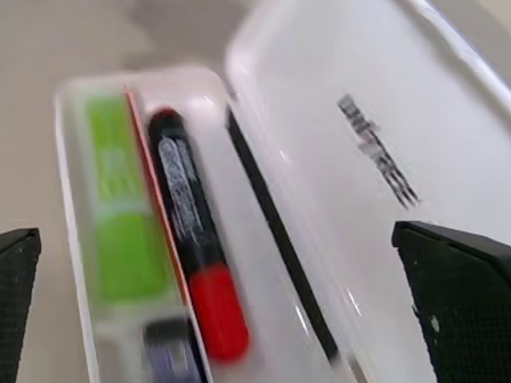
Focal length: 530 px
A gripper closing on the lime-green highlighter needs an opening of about 3 centimetres.
